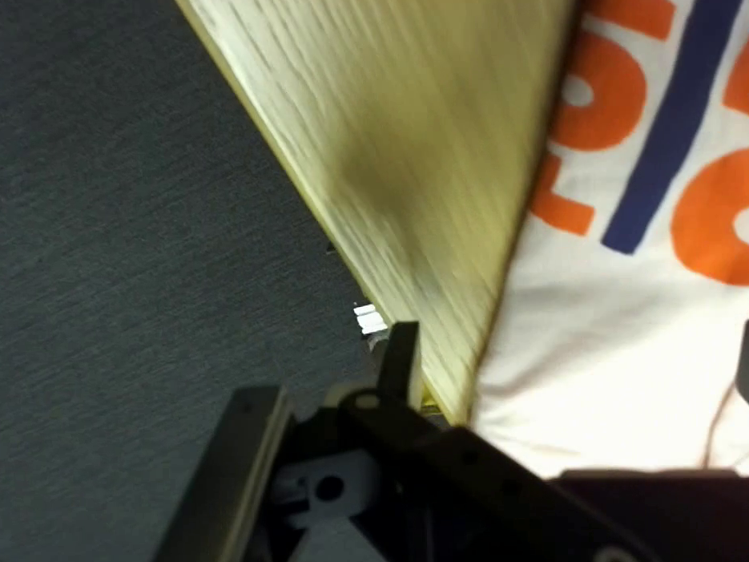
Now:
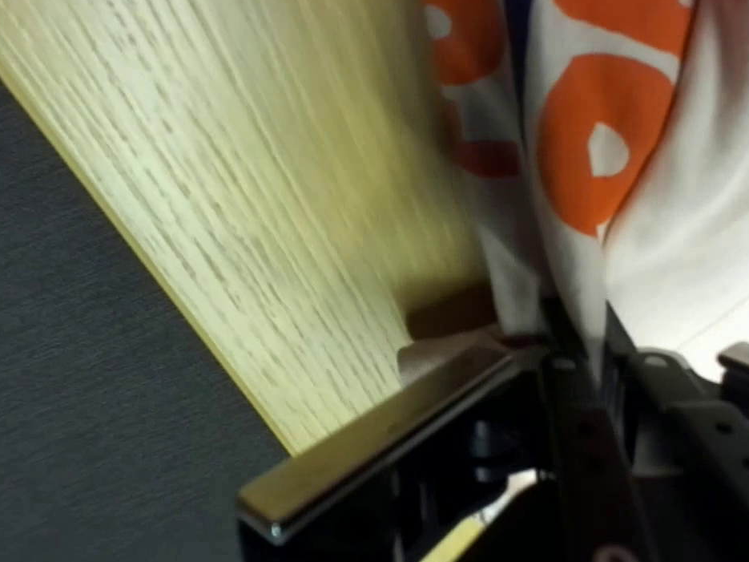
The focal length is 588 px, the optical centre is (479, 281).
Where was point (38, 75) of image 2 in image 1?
[359, 252]
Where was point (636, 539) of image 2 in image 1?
on the gripper
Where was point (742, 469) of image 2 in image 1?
on the gripper
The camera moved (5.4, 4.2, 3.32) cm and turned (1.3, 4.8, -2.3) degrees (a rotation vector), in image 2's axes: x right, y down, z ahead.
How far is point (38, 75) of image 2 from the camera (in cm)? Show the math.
Match in image 1: (359, 252)
Lens distortion: small
Without the rotation = (359, 252) rotated by (-1.3, -4.8, 2.3) degrees = (308, 259)
Shift in x = 308 - 38 = 270 px
Pixels from centre = 308 - 479 = -171 px
Depth = (focal length * move right - pixels from centre * move ahead) / shift = (588 * 5.4 - (-171) * 3.32) / 270 = (3175.2 - (-567.72)) / 270 = 3742.92 / 270 = 13.9 cm
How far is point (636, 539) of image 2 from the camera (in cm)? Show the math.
Match in image 1: it moves with the camera, so can't triangulate
Estimated depth ~ 7.2 cm
